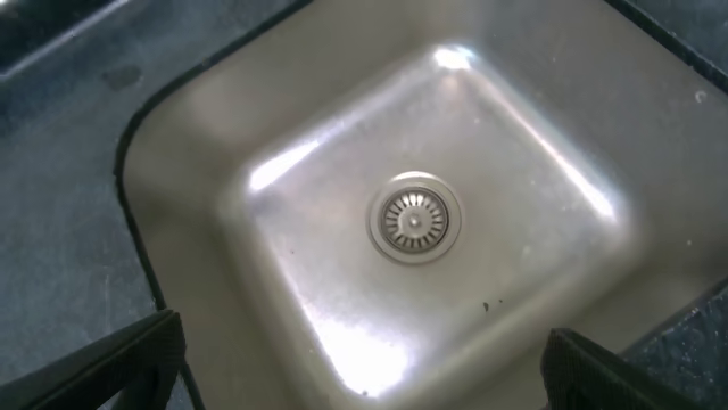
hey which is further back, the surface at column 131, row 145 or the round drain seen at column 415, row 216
round drain seen at column 415, row 216

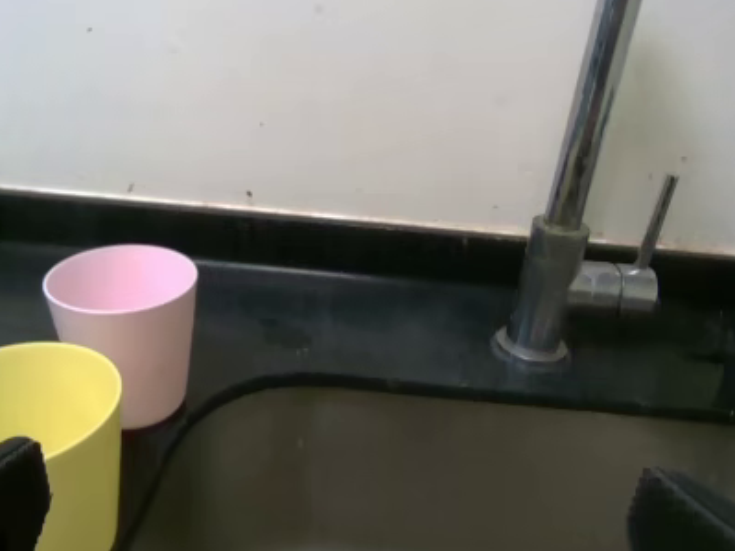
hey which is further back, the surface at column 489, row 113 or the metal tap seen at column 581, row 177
surface at column 489, row 113

